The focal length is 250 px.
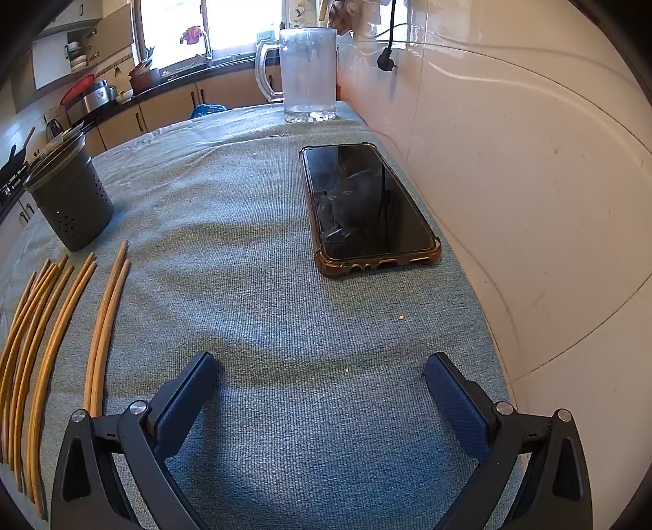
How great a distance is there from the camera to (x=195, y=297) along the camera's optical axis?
0.13 meters

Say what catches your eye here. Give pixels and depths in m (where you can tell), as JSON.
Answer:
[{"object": "brown case", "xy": [366, 203], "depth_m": 0.166}, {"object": "clear glass pitcher", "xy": [306, 73]}, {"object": "tiled wall", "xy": [529, 183]}]

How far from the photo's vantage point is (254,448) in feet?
0.28

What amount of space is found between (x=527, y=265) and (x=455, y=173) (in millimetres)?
175

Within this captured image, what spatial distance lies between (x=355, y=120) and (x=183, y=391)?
366mm

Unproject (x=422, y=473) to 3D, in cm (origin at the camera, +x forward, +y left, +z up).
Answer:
(7.6, -4.3, -8.2)

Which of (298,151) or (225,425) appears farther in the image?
(298,151)

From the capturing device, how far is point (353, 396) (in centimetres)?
10.0

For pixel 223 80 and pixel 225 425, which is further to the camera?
pixel 223 80

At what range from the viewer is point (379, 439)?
8.8 cm

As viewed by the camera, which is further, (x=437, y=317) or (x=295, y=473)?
(x=437, y=317)

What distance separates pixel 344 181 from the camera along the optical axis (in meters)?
0.18

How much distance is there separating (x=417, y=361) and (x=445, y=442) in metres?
0.04

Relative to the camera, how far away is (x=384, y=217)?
15.7 centimetres

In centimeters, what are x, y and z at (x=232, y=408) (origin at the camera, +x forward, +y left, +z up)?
(9.5, 3.9, -5.6)

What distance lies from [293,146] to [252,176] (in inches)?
2.80

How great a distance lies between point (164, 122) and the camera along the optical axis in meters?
0.99

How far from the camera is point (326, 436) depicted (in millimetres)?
89
